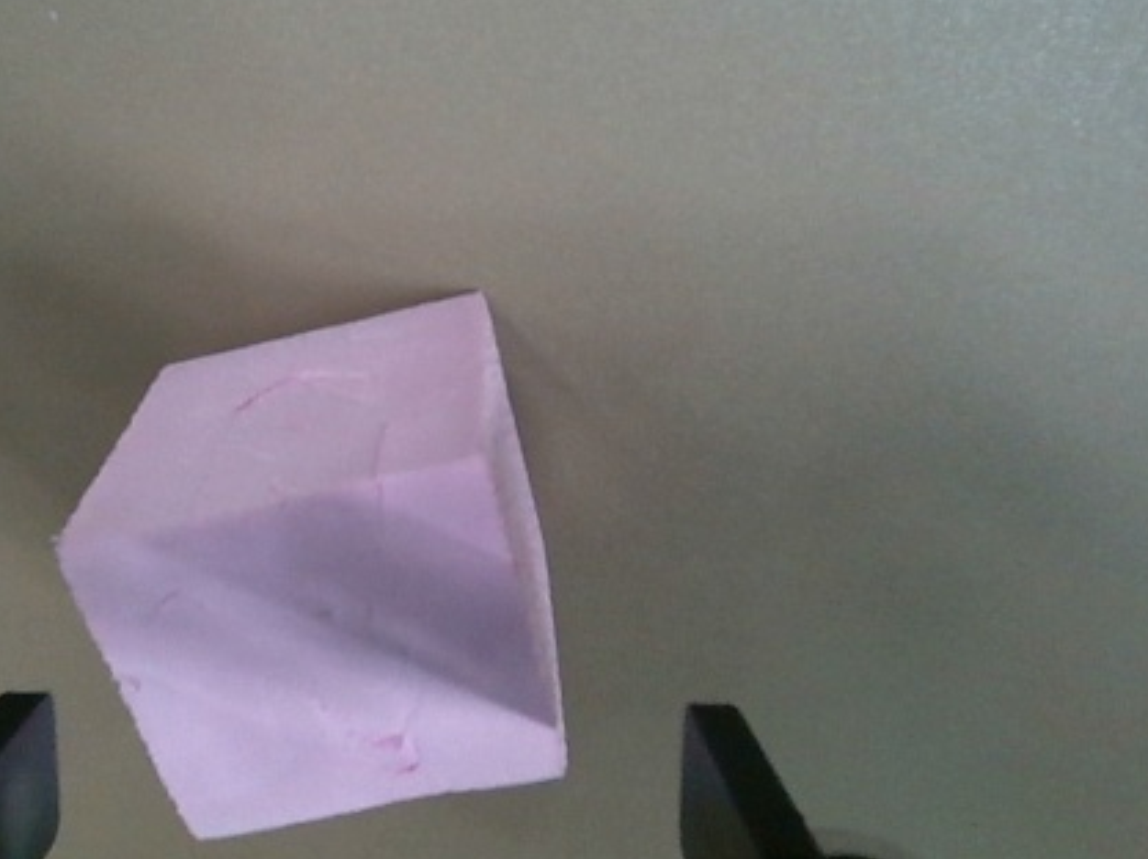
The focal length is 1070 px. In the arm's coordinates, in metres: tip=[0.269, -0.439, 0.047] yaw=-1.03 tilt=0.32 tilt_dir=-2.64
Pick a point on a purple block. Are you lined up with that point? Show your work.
Purple block: pixel (304, 554)
Spot straight below the gripper: (371, 756)
Gap right in the picture ~ -0.007 m
Gap up in the picture ~ 0.041 m
Picture right, in the arm's axes = (cos(yaw), sin(yaw)) = (cos(-1.03), sin(-1.03)) = (0.515, -0.857)
Picture up, in the arm's axes = (-sin(yaw), cos(yaw)) = (0.857, 0.515)
Move = gap right * picture right + gap up * picture up = -0.007 * (0.515, -0.857) + 0.041 * (0.857, 0.515) = (0.032, 0.027) m
New position = tip + move = (0.269, -0.439) + (0.032, 0.027) = (0.301, -0.412) m
Length of the move = sqrt(0.032**2 + 0.027**2) = 0.042 m
Lined up (within 0.02 m)? 0.042 >= 0.02, so no
